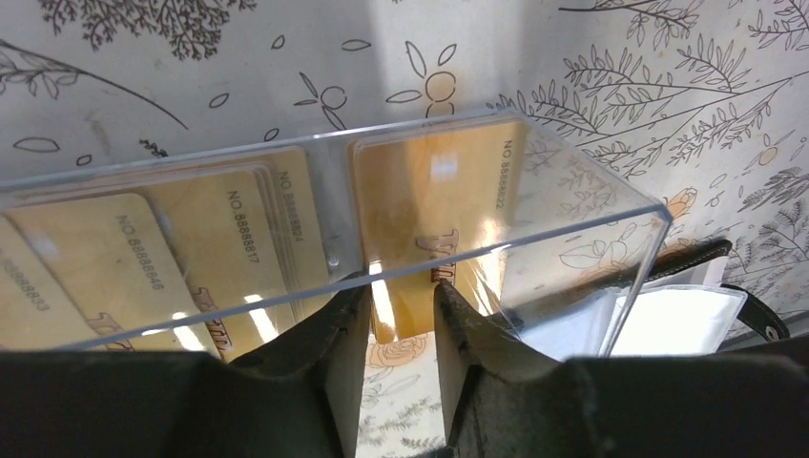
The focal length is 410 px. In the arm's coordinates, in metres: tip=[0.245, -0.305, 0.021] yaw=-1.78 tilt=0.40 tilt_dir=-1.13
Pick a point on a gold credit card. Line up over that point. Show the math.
Gold credit card: at (93, 238)
Going straight down, the gripper lands at: (398, 280)
Error right in the picture ≈ -0.082 m
Error up in the picture ≈ 0.041 m
Picture right, in the arm's axes = (cos(yaw), sin(yaw)) = (cos(-1.78), sin(-1.78)) = (-0.208, -0.978)
Picture up, in the arm's axes = (-sin(yaw), cos(yaw)) = (0.978, -0.208)
Move = error right * picture right + error up * picture up = -0.082 * (-0.208, -0.978) + 0.041 * (0.978, -0.208) = (0.057, 0.072) m
New position = tip + move = (0.245, -0.305) + (0.057, 0.072) = (0.302, -0.233) m
Distance to move = sqrt(0.057^2 + 0.072^2) = 0.092 m
Lined up before moving (within 0.02 m)? 0.092 >= 0.02, so no
